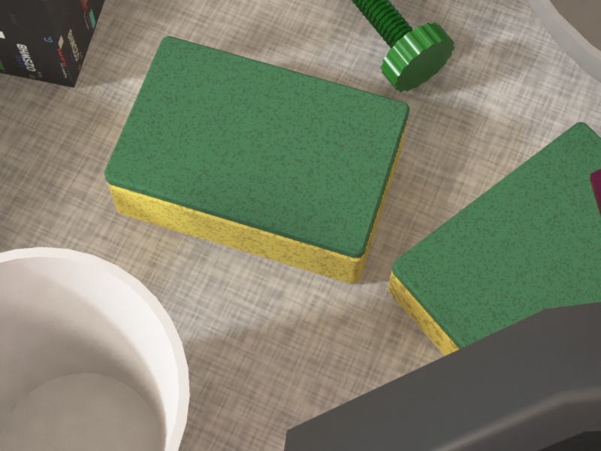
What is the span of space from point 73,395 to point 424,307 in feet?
0.41

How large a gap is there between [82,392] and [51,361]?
0.02 meters

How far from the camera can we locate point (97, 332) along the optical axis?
1.181ft

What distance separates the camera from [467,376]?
190 millimetres

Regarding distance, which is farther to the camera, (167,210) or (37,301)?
(167,210)

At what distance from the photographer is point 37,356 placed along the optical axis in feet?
1.22

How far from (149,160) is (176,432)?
120 mm

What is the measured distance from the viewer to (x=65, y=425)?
382 millimetres

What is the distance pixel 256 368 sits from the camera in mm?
394

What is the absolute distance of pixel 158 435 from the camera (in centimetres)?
38.1

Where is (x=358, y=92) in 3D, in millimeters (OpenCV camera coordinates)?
(21, -49, 401)

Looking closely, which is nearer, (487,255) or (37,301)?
(37,301)

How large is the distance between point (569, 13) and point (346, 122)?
110mm

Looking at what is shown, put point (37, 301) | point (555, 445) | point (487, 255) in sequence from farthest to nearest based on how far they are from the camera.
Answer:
point (487, 255), point (37, 301), point (555, 445)

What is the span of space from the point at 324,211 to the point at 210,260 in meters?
0.05

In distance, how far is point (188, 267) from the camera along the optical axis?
409 mm

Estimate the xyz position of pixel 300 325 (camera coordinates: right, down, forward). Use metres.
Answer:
(0.000, 0.036, 0.401)

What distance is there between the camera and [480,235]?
1.270 ft

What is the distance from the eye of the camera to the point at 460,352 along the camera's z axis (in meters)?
0.20

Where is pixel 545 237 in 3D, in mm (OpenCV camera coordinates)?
(86, 4, 387)

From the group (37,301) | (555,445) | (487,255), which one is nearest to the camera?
(555,445)

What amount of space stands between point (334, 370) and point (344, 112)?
9.3cm
